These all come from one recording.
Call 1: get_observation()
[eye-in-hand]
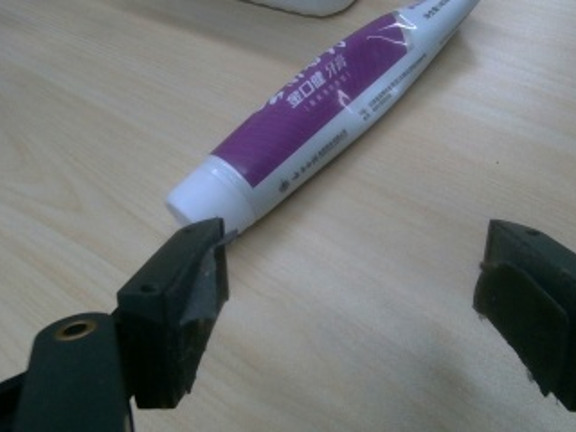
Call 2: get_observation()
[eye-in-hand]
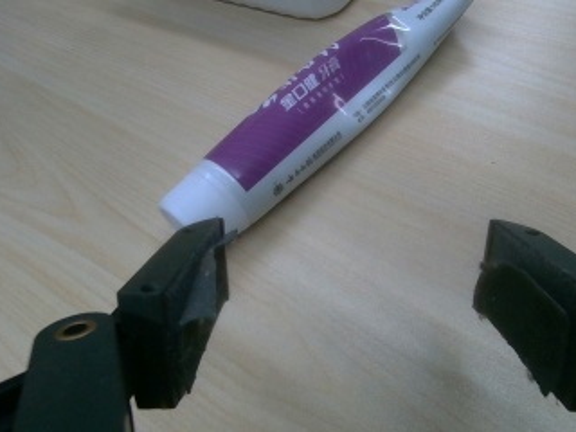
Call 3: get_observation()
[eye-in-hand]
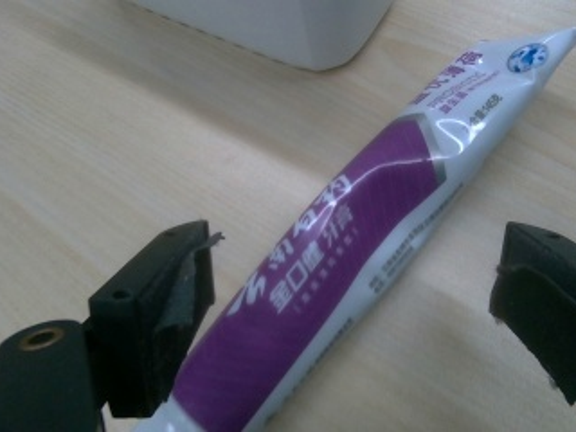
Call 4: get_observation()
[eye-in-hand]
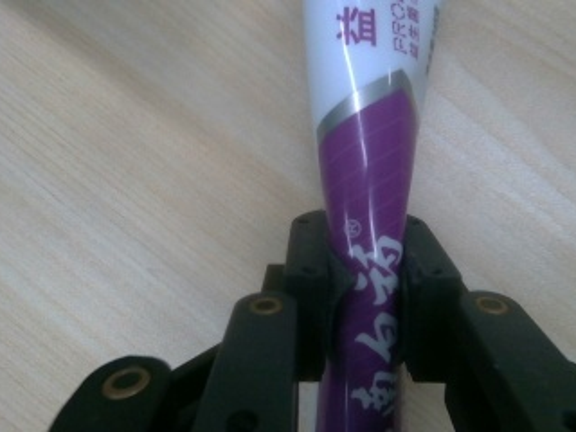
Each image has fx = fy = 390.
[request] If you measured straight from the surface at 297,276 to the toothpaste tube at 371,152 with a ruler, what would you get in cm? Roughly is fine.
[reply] 3 centimetres
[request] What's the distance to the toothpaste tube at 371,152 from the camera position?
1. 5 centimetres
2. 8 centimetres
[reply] 2. 8 centimetres
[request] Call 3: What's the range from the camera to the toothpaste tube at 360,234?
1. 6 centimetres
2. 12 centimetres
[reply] 2. 12 centimetres
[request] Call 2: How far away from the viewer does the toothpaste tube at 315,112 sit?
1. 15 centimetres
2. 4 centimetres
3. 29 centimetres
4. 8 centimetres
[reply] 1. 15 centimetres
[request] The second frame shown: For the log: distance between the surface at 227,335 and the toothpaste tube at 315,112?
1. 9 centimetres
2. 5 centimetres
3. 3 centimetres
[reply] 1. 9 centimetres
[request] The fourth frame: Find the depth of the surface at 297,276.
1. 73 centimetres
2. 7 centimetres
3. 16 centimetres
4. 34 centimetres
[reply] 2. 7 centimetres
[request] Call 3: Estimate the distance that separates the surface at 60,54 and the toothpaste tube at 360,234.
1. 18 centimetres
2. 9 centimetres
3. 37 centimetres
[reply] 1. 18 centimetres
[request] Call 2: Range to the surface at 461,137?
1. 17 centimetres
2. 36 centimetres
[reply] 1. 17 centimetres
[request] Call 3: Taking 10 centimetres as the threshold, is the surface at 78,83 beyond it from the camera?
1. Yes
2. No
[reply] 1. Yes
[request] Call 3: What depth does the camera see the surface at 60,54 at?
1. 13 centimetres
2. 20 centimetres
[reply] 2. 20 centimetres
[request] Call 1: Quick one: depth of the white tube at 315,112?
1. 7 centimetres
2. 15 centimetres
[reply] 2. 15 centimetres
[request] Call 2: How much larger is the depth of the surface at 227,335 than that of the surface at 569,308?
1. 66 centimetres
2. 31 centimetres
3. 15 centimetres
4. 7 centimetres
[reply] 4. 7 centimetres
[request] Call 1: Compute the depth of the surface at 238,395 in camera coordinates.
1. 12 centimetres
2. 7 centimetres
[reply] 1. 12 centimetres
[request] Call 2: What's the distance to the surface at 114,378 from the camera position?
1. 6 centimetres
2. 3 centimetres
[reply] 1. 6 centimetres
